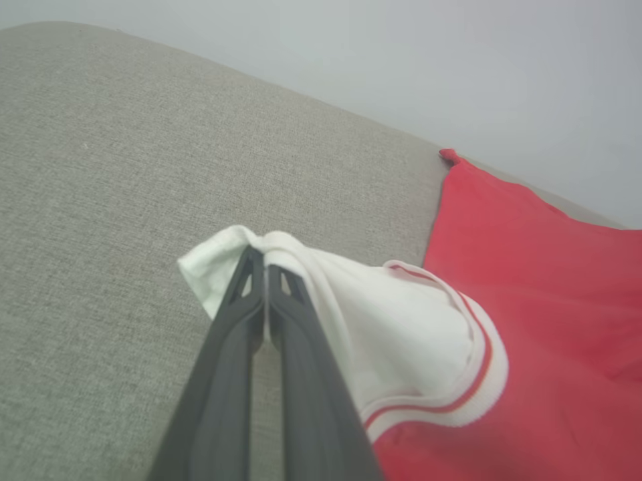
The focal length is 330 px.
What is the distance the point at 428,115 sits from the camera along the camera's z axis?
0.602 m

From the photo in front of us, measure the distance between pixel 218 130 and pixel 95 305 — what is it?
6.99 inches

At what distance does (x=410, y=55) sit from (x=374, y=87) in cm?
7.2

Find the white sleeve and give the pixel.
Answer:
(346, 314)

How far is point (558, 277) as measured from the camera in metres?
0.294

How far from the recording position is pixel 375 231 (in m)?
0.253

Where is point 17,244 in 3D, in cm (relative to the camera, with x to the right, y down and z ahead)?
(-15.1, 0.2, 14.3)

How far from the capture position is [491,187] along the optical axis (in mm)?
362

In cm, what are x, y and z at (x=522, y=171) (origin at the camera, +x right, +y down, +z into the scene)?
(38.5, -13.4, 67.1)

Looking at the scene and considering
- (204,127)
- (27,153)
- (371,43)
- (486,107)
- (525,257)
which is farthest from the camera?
(486,107)

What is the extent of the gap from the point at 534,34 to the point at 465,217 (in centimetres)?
40.0

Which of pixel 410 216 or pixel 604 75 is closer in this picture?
pixel 410 216

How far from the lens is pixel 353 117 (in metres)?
0.408

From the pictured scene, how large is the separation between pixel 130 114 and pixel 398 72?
45.7cm

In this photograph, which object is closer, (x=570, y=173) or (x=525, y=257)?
(x=525, y=257)

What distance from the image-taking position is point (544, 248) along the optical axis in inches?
12.58

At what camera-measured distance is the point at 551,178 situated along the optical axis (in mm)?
678

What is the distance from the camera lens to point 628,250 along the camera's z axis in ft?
1.198
